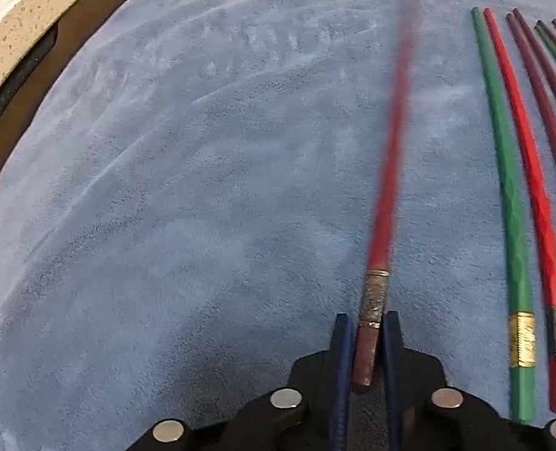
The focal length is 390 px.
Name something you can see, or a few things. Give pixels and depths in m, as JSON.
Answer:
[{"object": "dark red chopstick", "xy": [388, 167], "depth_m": 0.152}]

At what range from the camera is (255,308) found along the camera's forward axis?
0.438 feet

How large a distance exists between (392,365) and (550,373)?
0.070 m

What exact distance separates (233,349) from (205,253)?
1.52 inches

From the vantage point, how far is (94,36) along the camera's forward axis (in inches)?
9.68

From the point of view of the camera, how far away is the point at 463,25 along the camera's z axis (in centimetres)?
19.6

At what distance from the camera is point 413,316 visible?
123 mm

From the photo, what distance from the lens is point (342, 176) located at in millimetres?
153

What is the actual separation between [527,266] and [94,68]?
0.882 feet

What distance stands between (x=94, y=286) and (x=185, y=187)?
2.26 inches

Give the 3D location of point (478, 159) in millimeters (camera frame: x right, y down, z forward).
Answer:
(86, -29, 149)

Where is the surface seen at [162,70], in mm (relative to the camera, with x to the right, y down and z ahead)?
(-71, -88, 206)

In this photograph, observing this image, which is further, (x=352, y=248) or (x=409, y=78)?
(x=409, y=78)

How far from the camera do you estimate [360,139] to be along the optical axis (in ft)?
0.528

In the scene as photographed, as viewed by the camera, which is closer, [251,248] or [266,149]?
[251,248]

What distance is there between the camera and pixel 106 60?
0.734ft

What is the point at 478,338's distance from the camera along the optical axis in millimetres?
116
